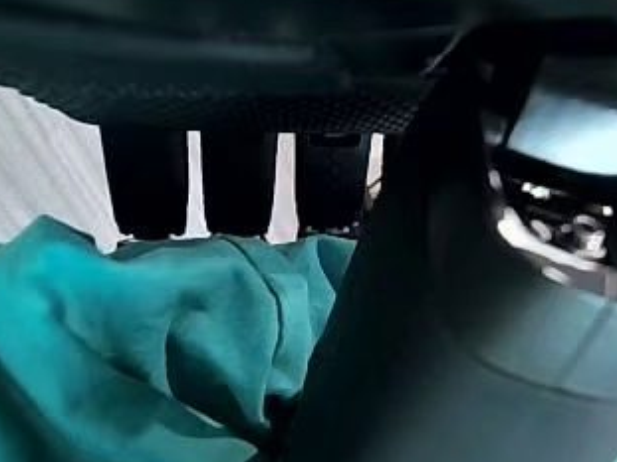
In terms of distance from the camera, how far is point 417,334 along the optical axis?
2.64 inches

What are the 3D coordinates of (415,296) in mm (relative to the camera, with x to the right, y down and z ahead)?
(12, 7, 67)

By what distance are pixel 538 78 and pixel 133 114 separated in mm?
54

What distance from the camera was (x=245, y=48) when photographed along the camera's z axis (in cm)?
6.3

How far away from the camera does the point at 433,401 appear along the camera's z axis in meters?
0.068

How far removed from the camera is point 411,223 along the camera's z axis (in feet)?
0.223

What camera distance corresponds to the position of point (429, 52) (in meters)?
0.066

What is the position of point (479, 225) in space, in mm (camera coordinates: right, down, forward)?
(17, -1, 61)

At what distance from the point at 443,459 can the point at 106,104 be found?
6.5 cm

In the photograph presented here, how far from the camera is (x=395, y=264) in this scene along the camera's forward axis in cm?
6.9

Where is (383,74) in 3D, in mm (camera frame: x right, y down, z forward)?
(8, -18, 68)

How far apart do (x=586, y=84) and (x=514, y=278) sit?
22 mm

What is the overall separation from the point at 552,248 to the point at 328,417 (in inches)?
1.45

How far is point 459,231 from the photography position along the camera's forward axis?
0.207 feet

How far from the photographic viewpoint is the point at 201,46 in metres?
0.062

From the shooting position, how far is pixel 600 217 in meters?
0.066
